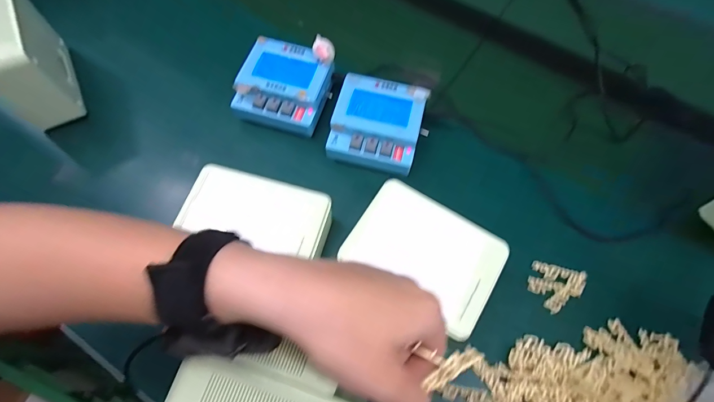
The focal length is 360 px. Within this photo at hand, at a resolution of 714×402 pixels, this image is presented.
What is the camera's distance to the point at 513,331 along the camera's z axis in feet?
1.19

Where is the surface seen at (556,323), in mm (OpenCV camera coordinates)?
(205, 125, 367)

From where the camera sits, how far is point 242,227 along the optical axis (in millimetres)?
358

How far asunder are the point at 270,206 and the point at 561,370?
0.32 metres

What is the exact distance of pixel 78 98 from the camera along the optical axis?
47.0 cm

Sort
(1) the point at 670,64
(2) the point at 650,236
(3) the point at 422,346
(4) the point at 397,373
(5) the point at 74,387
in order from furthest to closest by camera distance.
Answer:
(1) the point at 670,64, (5) the point at 74,387, (2) the point at 650,236, (3) the point at 422,346, (4) the point at 397,373

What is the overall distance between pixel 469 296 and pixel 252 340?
0.20m

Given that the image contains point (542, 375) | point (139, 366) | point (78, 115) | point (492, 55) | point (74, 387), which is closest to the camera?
point (139, 366)

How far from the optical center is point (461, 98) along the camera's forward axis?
1.632ft

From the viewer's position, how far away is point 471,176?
1.415 feet

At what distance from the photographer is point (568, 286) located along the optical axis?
38.1cm

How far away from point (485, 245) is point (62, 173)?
1.606ft

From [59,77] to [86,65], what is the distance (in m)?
0.06

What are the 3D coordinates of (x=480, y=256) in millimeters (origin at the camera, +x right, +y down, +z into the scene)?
(118, 52, 346)

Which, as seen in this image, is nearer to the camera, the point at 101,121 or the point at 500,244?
the point at 500,244

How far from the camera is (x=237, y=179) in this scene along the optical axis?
0.37m

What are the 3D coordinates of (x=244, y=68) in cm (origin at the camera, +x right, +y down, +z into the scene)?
(-13.6, -16.0, 44.5)

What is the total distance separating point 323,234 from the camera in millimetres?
366

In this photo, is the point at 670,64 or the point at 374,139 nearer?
the point at 374,139

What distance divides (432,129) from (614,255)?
9.83 inches

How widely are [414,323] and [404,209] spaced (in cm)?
17.9

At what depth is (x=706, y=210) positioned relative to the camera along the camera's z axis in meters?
0.38

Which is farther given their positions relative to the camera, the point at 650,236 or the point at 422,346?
the point at 650,236
